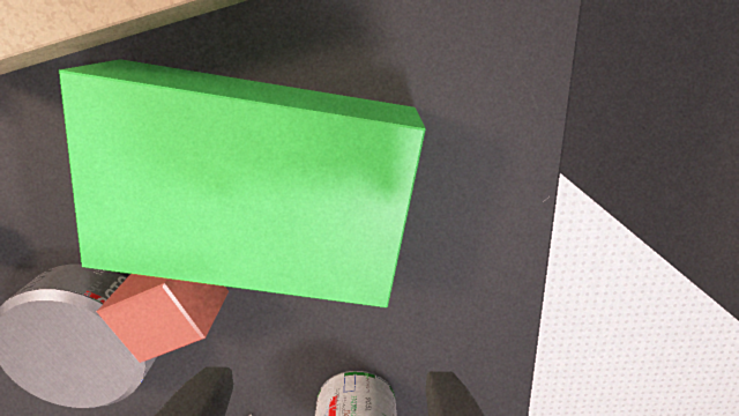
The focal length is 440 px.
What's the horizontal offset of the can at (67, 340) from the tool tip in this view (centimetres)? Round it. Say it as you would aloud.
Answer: fifteen centimetres left
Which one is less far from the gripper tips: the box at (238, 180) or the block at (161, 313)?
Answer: the box
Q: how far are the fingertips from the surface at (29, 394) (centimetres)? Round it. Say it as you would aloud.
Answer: thirty centimetres
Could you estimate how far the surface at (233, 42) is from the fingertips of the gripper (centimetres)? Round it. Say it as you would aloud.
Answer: sixteen centimetres
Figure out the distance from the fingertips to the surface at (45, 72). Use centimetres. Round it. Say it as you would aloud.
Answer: twenty-one centimetres
